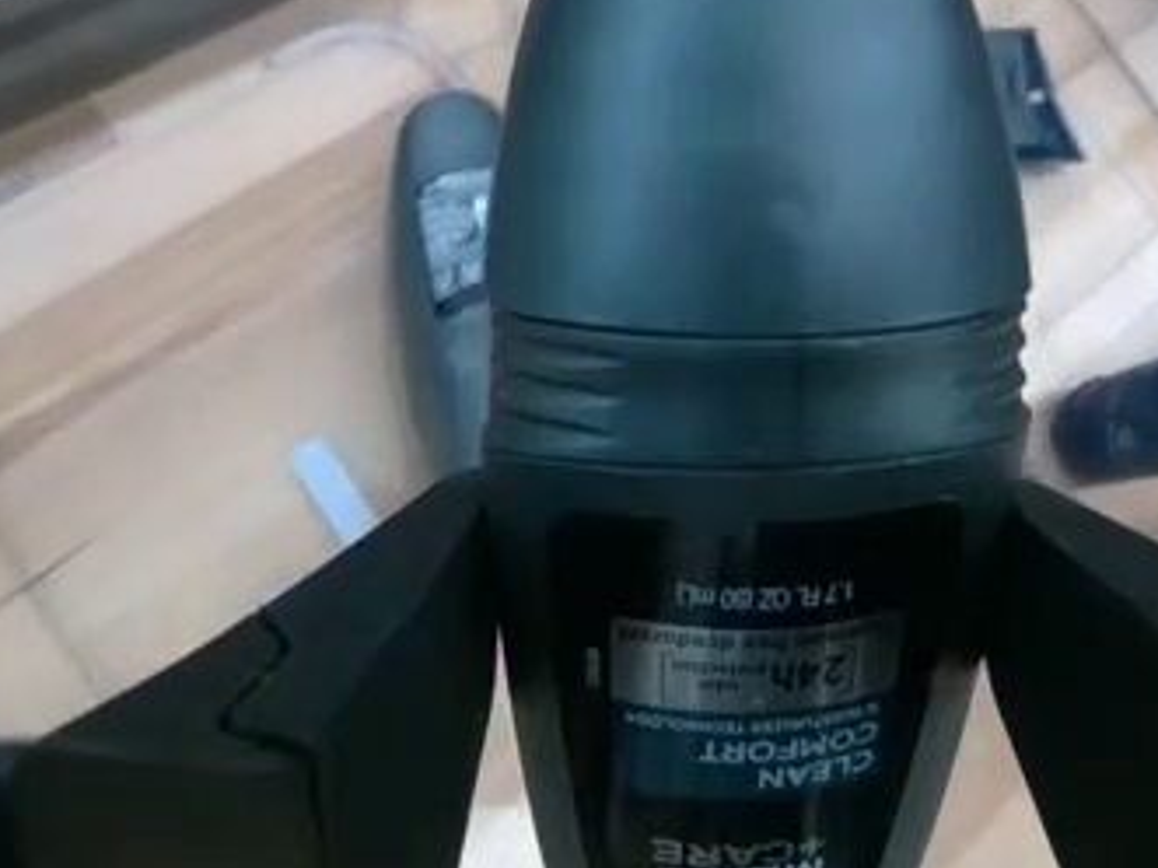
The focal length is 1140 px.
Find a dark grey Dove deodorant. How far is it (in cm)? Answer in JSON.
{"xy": [753, 358], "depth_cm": 8.0}
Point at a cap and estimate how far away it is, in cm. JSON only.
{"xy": [760, 82], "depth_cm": 8.0}
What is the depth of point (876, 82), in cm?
8.2
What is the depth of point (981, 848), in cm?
28.2
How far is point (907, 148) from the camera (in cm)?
8.3
